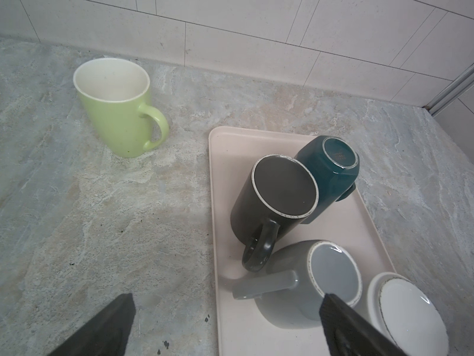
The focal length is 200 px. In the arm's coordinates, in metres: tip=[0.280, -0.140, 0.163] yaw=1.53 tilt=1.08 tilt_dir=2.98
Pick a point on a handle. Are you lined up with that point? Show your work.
Handle: pixel (249, 288)
Going straight down, the gripper lands at: (198, 318)
Offset right in the image ~ 0.043 m
Offset up in the image ~ 0.021 m
Image right, in the arm's axes = (cos(yaw), sin(yaw)) = (cos(1.53), sin(1.53)) = (0.041, 0.999)
Image up, in the arm's axes = (-sin(yaw), cos(yaw)) = (-0.999, 0.041)
Move = offset right * image right + offset up * image up = 0.043 * (0.041, 0.999) + 0.021 * (-0.999, 0.041) = (-0.019, 0.044) m
New position = tip + move = (0.280, -0.140) + (-0.019, 0.044) = (0.261, -0.096) m
Distance to move = sqrt((-0.019)**2 + 0.044**2) = 0.048 m
Lined up (within 0.02 m)? 0.048 >= 0.02, so no
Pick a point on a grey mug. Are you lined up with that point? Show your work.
Grey mug: pixel (312, 268)
Going straight down, the gripper lands at: (198, 318)
Offset right in the image ~ 0.084 m
Offset up in the image ~ 0.029 m
Image right, in the arm's axes = (cos(yaw), sin(yaw)) = (cos(1.53), sin(1.53)) = (0.041, 0.999)
Image up, in the arm's axes = (-sin(yaw), cos(yaw)) = (-0.999, 0.041)
Move = offset right * image right + offset up * image up = 0.084 * (0.041, 0.999) + 0.029 * (-0.999, 0.041) = (-0.026, 0.085) m
New position = tip + move = (0.280, -0.140) + (-0.026, 0.085) = (0.254, -0.055) m
Distance to move = sqrt((-0.026)**2 + 0.085**2) = 0.089 m
Lined up (within 0.02 m)? 0.089 >= 0.02, so no
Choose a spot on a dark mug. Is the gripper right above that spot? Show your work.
Dark mug: pixel (277, 200)
Going straight down, the gripper lands at: (198, 318)
Offset right in the image ~ 0.063 m
Offset up in the image ~ 0.091 m
Image right, in the arm's axes = (cos(yaw), sin(yaw)) = (cos(1.53), sin(1.53)) = (0.041, 0.999)
Image up, in the arm's axes = (-sin(yaw), cos(yaw)) = (-0.999, 0.041)
Move = offset right * image right + offset up * image up = 0.063 * (0.041, 0.999) + 0.091 * (-0.999, 0.041) = (-0.088, 0.067) m
New position = tip + move = (0.280, -0.140) + (-0.088, 0.067) = (0.192, -0.073) m
Distance to move = sqrt((-0.088)**2 + 0.067**2) = 0.111 m
Lined up (within 0.02 m)? 0.111 >= 0.02, so no
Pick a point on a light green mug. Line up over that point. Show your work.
Light green mug: pixel (111, 82)
Going straight down, the gripper lands at: (198, 318)
Offset right in the image ~ -0.145 m
Offset up in the image ~ 0.249 m
Image right, in the arm's axes = (cos(yaw), sin(yaw)) = (cos(1.53), sin(1.53)) = (0.041, 0.999)
Image up, in the arm's axes = (-sin(yaw), cos(yaw)) = (-0.999, 0.041)
Move = offset right * image right + offset up * image up = -0.145 * (0.041, 0.999) + 0.249 * (-0.999, 0.041) = (-0.255, -0.135) m
New position = tip + move = (0.280, -0.140) + (-0.255, -0.135) = (0.025, -0.275) m
Distance to move = sqrt((-0.255)**2 + (-0.135)**2) = 0.289 m
Already lined up (within 0.02 m)? 0.289 >= 0.02, so no
